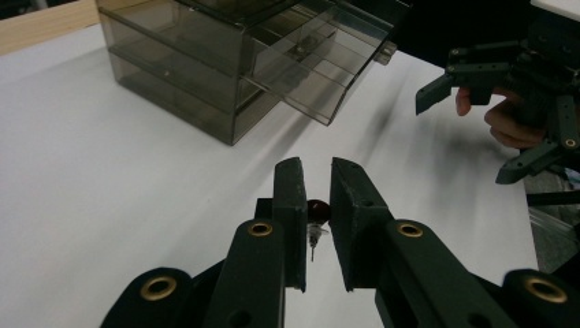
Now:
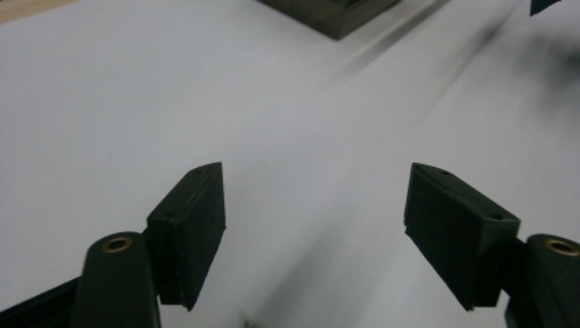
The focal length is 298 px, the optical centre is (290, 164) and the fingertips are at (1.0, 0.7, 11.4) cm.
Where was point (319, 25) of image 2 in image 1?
[209, 126]
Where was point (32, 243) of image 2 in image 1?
out of view
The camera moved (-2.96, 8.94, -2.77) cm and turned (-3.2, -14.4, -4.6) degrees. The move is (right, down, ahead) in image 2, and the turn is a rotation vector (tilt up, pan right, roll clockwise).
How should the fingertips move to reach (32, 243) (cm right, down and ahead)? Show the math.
In image 1: out of view, so can't triangulate
Depth by eye ≈ 15.7 cm
Right of the camera ≈ -13.8 cm
Down from the camera ≈ 4.3 cm
From the fingertips = (right, down, depth) - fingertips = (-13.8, 4.3, 15.7) - (1.0, 0.7, 11.4) = (-14.8, 3.6, 4.3) cm
If I closed now, would that point be between the fingertips? no
